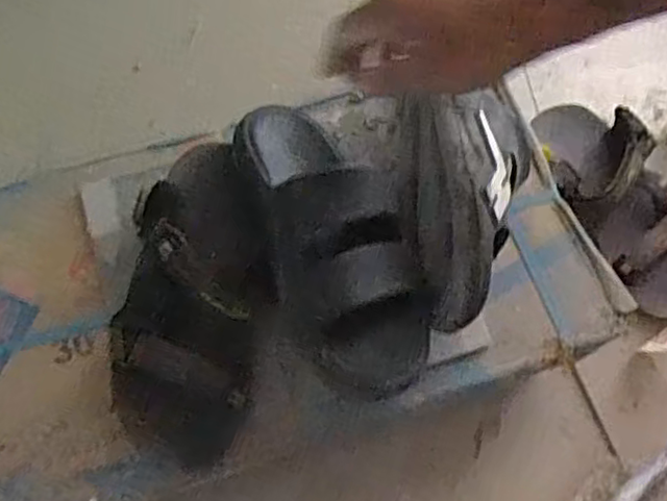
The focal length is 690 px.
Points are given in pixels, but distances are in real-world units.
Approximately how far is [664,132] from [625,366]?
0.986ft

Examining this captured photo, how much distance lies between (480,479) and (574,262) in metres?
0.249

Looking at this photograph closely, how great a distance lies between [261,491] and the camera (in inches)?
26.24

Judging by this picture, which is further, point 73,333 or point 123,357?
point 73,333

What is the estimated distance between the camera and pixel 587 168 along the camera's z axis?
0.781 metres

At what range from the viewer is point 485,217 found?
503mm

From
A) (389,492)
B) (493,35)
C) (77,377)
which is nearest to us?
(493,35)

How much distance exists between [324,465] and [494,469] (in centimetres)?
17.7

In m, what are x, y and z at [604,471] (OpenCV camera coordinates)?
(0.268, 0.218, 0.678)

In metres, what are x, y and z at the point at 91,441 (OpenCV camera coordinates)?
(-0.196, 0.154, 0.556)

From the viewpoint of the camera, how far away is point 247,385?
519 mm

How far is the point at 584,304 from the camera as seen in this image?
60.6cm

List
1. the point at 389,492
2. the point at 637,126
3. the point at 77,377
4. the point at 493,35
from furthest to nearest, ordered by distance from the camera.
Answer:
the point at 637,126 → the point at 389,492 → the point at 77,377 → the point at 493,35

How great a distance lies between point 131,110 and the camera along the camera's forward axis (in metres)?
0.839

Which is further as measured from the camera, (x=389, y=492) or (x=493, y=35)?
(x=389, y=492)

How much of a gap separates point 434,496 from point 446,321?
257 mm

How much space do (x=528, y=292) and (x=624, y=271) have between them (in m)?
0.191

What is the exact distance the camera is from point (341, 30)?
42.1cm

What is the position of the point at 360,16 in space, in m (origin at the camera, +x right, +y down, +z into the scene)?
(0.016, -0.138, 0.404)

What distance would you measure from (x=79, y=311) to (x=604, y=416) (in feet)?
1.756

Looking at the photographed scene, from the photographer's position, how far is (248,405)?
1.702 ft

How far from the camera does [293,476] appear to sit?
0.671m

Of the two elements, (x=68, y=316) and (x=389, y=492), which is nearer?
(x=68, y=316)
